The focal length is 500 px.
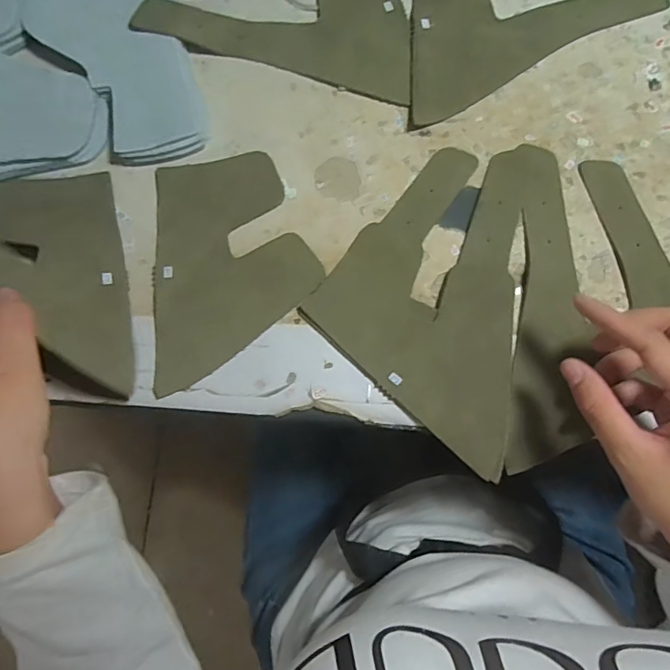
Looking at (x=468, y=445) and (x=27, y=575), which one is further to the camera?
(x=468, y=445)

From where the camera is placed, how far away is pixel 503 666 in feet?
0.628

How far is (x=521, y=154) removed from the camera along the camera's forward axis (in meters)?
0.332

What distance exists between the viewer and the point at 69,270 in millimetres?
327

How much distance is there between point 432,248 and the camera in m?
0.329

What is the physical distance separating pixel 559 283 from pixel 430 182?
0.357ft

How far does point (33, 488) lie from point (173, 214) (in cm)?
18.3

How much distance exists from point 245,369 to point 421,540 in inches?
6.92

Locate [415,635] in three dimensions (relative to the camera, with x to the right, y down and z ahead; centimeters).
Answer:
(3.3, 11.9, 20.3)

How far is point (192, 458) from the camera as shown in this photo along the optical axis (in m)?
1.201

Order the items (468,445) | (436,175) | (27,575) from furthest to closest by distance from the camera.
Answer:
(436,175) → (468,445) → (27,575)

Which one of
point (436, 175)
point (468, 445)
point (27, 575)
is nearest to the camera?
point (27, 575)

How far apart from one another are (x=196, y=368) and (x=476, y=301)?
183 millimetres

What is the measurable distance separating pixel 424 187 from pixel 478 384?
5.39 inches

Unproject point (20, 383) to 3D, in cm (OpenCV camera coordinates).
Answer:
(-14.4, 2.2, 24.7)

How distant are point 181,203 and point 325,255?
0.105m

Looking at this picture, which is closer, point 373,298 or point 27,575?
point 27,575

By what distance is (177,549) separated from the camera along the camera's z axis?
1195 millimetres

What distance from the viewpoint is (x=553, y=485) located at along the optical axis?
462 millimetres

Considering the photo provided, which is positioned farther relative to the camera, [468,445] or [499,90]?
[499,90]

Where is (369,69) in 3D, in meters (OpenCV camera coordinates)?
(0.025, -0.190, 0.351)

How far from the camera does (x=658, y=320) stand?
0.808 feet

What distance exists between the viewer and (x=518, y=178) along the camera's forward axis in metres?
0.329
